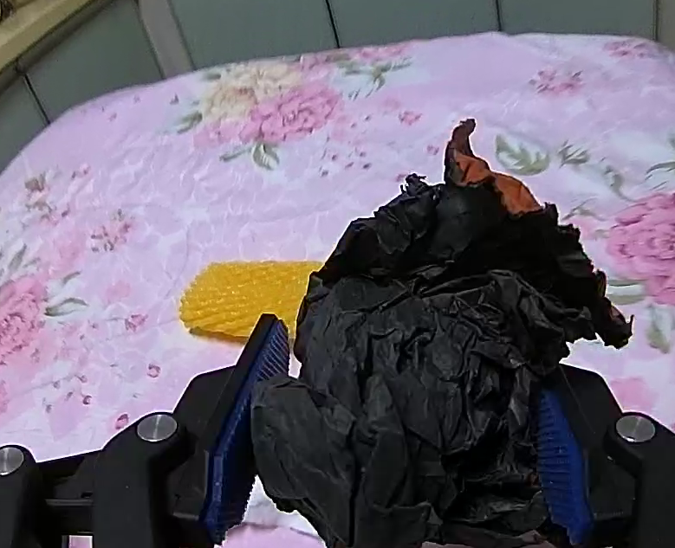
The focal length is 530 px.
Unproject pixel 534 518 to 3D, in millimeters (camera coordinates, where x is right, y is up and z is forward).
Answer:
(37, -50, 93)

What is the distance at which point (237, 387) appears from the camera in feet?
0.312

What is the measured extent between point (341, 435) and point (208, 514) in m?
0.027

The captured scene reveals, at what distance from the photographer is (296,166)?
1.176 ft

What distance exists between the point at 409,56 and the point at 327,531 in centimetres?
42.1

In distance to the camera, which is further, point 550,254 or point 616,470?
point 550,254

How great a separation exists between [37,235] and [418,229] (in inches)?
15.16

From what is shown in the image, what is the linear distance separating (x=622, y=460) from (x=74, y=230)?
40.0cm

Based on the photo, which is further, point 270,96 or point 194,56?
point 194,56

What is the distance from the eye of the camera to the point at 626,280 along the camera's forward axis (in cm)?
22.1

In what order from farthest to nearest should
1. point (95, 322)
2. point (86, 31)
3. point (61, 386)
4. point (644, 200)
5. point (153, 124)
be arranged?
point (86, 31), point (153, 124), point (95, 322), point (61, 386), point (644, 200)

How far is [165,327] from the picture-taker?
28.8 cm

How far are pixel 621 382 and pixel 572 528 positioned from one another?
0.494 ft

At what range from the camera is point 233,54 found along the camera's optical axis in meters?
1.150

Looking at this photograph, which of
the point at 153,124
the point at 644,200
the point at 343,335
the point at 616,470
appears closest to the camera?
the point at 616,470

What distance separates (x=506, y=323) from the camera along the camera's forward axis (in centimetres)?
9.3

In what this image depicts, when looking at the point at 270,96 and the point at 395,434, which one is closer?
the point at 395,434

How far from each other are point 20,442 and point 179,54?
111.7 cm

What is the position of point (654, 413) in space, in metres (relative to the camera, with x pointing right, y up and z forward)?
(0.121, -0.059, 0.177)

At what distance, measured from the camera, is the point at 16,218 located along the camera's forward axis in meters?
0.414

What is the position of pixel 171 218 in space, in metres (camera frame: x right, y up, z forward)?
(-0.116, 0.036, 0.357)

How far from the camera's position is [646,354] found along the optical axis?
19.4 cm

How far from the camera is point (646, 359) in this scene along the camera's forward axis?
0.631ft
